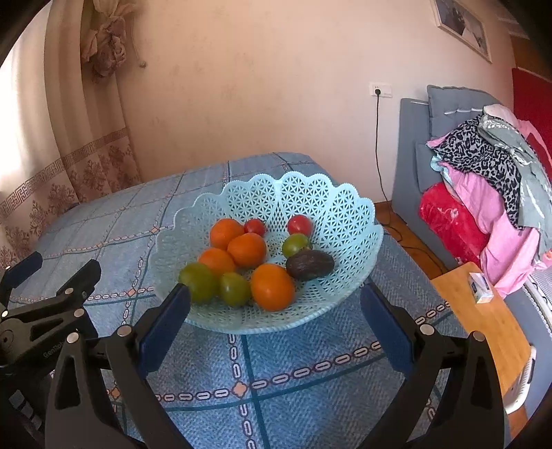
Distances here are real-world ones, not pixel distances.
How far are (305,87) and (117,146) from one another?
110.3cm

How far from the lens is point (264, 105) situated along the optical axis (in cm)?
101.3

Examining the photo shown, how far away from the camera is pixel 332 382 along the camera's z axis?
115 millimetres

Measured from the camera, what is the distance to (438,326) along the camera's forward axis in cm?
13.0

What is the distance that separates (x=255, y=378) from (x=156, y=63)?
4.329 feet

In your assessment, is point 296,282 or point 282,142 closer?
point 296,282

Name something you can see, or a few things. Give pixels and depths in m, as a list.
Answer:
- dark avocado (309,264): 0.172 m

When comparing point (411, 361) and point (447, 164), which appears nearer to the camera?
point (411, 361)

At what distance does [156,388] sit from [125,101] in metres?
1.321

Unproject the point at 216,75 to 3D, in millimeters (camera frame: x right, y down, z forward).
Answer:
(-300, -791, 871)

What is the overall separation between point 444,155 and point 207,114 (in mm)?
1380

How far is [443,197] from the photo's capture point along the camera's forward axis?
956 millimetres

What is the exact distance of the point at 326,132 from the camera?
1149 mm

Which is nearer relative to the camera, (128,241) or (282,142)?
(128,241)

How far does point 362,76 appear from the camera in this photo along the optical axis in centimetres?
95.8

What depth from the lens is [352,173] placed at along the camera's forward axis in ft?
4.354

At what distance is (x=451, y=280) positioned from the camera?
601mm

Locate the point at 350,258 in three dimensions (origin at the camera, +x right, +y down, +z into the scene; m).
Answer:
(0.068, 0.028, 0.181)
